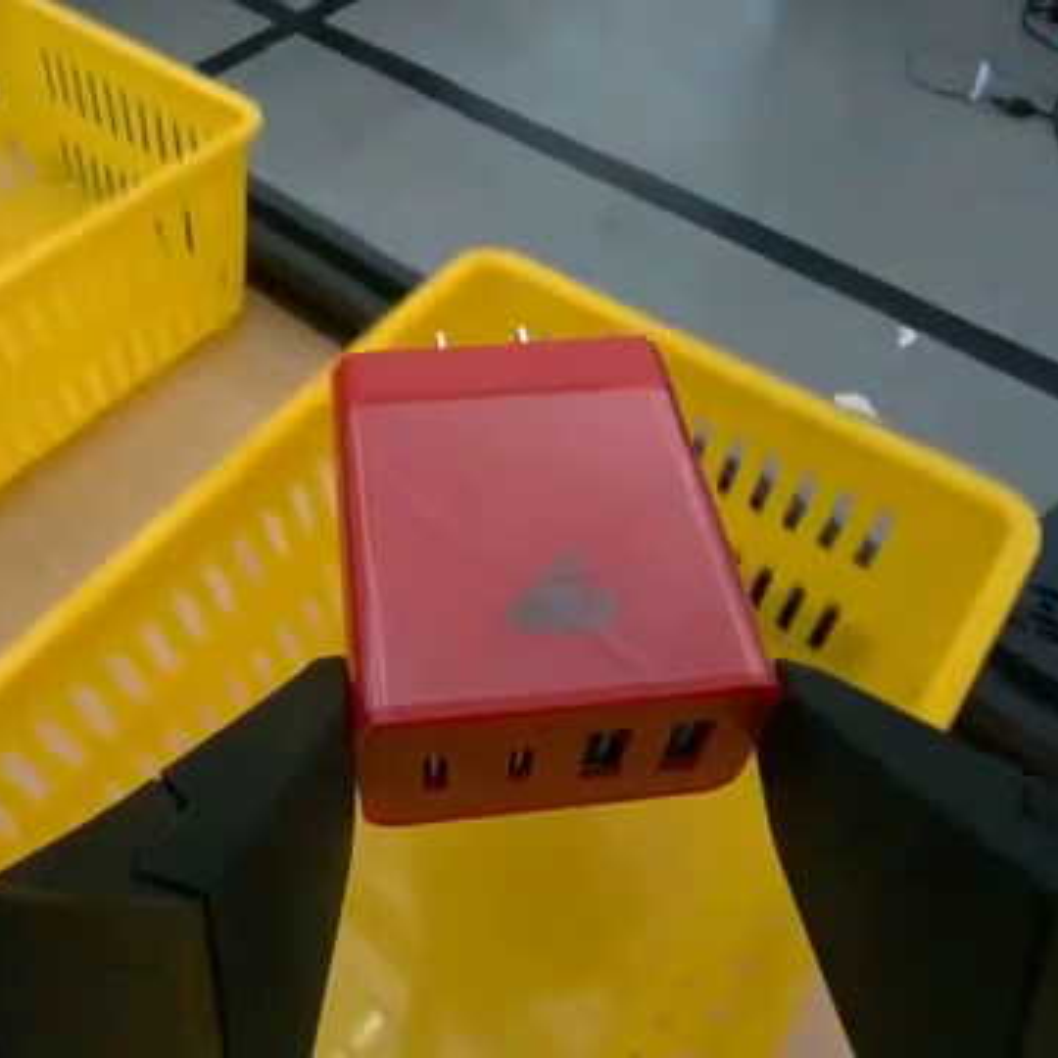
Side to side, the width of the red plug is about 1.7 inches.
The depth of the red plug is 3.9 inches.
